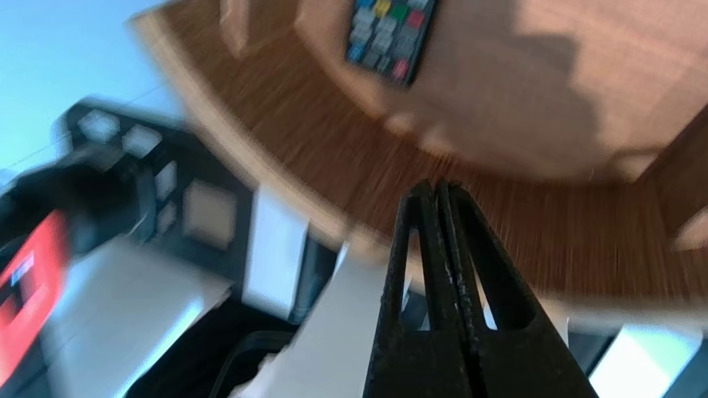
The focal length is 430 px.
Let me know how far beyond the point at (342,341) the point at (162,212) sits along the viewing direction. Answer in inches. Number only.
Answer:
8.2
